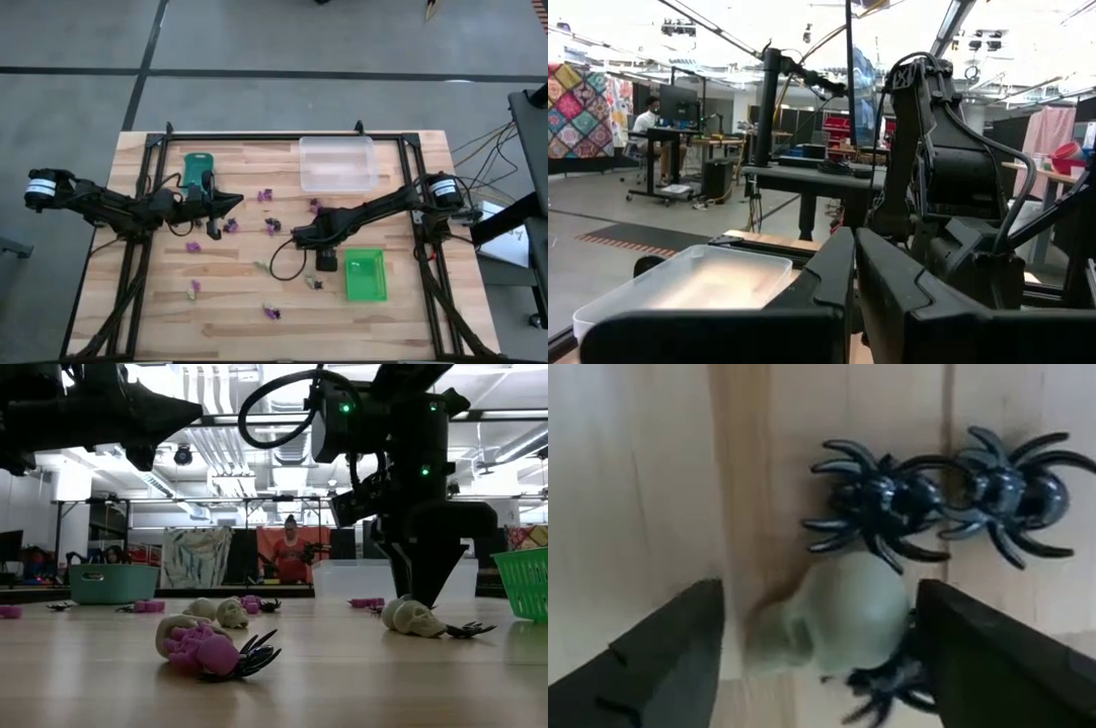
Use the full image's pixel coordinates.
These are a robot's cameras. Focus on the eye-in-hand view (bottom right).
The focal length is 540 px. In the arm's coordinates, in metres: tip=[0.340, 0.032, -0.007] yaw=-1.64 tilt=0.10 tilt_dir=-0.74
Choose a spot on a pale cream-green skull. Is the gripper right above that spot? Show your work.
Pale cream-green skull: pixel (844, 622)
Going straight down, the gripper lands at: (833, 611)
Gap right in the image ≈ 0.000 m
Gap up in the image ≈ 0.004 m
Image right, in the arm's axes = (cos(yaw), sin(yaw)) = (cos(-1.64), sin(-1.64)) = (-0.069, -0.998)
Image up, in the arm's axes = (-sin(yaw), cos(yaw)) = (0.998, -0.069)
Move = gap right × image right + gap up × image up = 0.000 × (-0.069, -0.998) + 0.004 × (0.998, -0.069) = (0.004, 0.000) m
Target = tip + move = (0.340, 0.032) + (0.004, 0.000) = (0.344, 0.032) m
Length of the move = √(0.004² + 0.000²) = 0.004 m
Lined up (within 0.02 m)? 0.004 < 0.02, so yes
